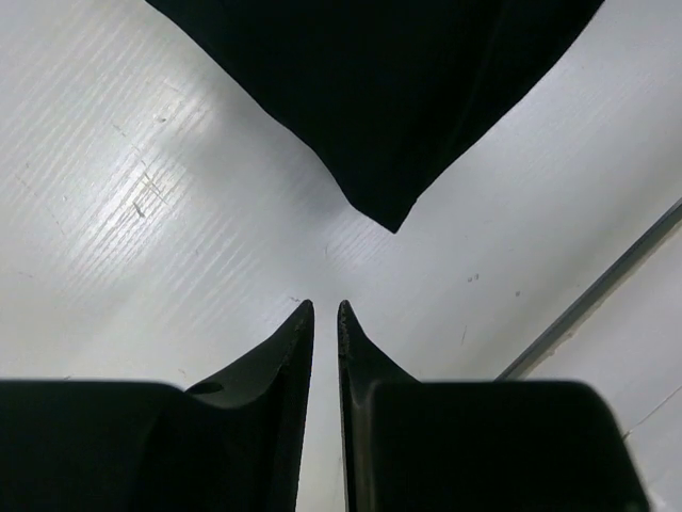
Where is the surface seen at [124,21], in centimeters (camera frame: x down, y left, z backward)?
(-11.0, 10.0, -19.2)

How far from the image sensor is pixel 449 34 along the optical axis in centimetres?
21.9

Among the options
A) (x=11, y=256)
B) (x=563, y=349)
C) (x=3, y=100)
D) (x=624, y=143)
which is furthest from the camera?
(x=563, y=349)

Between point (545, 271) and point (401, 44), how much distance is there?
0.606ft

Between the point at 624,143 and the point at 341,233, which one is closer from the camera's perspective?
the point at 341,233

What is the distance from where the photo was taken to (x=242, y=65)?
0.671ft

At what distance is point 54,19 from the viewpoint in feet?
0.609

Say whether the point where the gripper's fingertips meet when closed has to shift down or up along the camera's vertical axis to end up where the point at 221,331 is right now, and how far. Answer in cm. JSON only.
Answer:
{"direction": "down", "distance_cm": 2.7}

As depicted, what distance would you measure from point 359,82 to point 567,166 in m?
0.151

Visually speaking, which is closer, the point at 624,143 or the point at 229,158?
the point at 229,158

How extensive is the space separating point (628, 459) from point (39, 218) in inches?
10.06

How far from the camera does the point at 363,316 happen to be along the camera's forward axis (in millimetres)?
276

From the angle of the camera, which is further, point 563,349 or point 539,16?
point 563,349

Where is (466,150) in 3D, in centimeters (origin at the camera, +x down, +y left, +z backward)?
(-6.5, -7.4, -24.8)

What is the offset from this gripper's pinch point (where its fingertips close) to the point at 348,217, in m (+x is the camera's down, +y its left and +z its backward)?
(-0.042, -0.011, -0.100)

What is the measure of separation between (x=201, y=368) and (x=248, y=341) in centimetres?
3.4

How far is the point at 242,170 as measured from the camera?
0.226m

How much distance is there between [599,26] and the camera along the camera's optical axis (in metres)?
0.241

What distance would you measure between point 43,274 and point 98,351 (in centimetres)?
5.4

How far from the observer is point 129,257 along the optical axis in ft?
0.753

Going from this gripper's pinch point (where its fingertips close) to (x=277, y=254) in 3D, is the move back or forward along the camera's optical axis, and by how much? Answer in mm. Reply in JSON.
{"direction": "forward", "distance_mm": 98}

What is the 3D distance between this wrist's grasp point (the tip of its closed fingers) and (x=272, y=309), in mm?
117

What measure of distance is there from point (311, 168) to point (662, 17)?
0.750 ft

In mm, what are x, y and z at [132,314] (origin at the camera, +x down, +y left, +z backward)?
(31, 121, -241)

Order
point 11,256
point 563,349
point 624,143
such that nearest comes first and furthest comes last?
point 11,256 < point 624,143 < point 563,349

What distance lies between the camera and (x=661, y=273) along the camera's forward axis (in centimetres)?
31.6

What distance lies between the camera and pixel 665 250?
308 mm
